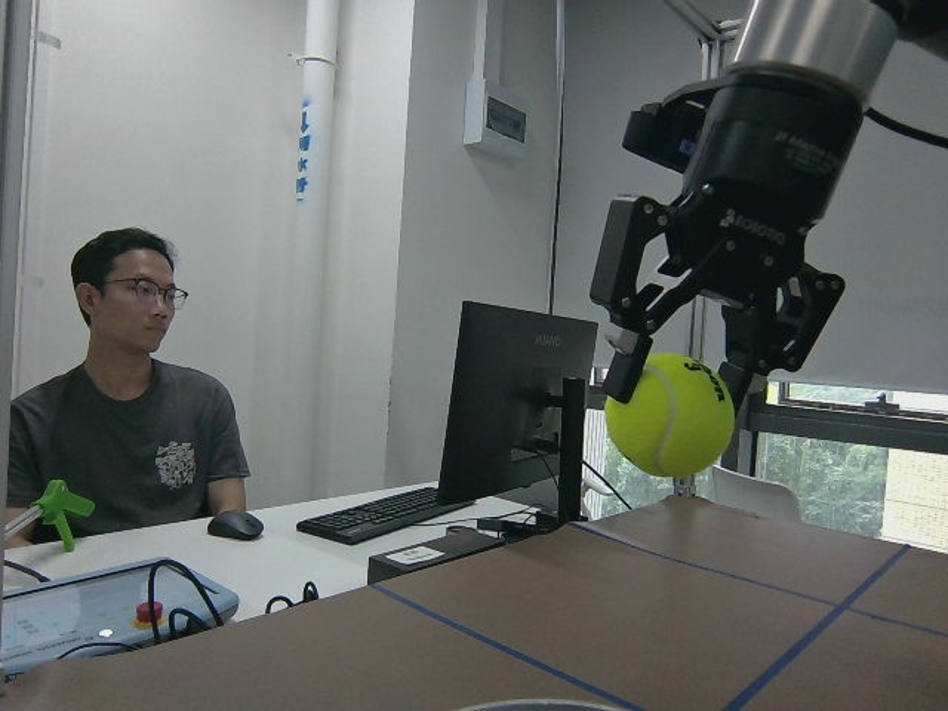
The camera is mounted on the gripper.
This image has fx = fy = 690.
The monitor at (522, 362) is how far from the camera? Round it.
It's roughly 119 centimetres from the lens.
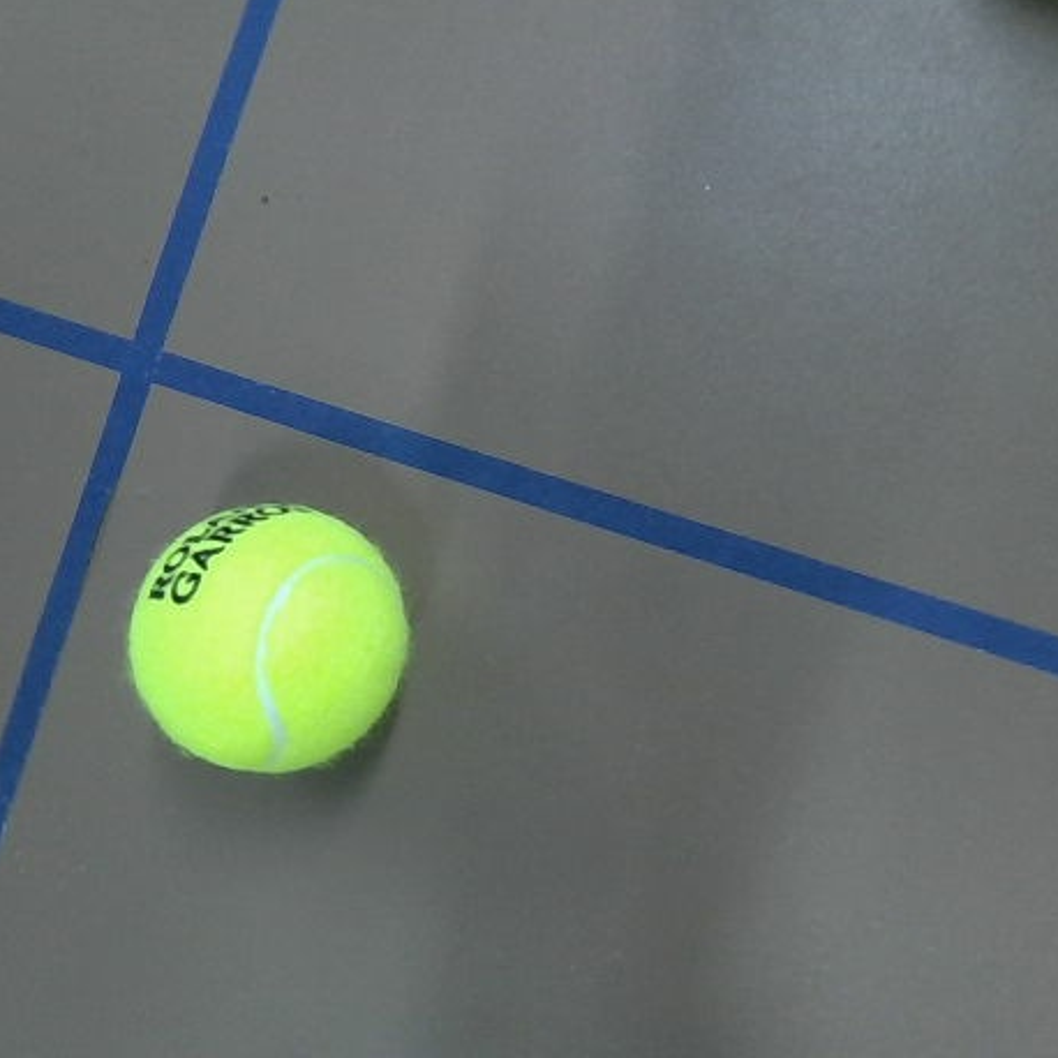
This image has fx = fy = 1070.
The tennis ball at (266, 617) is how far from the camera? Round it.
It's roughly 25 centimetres from the lens.
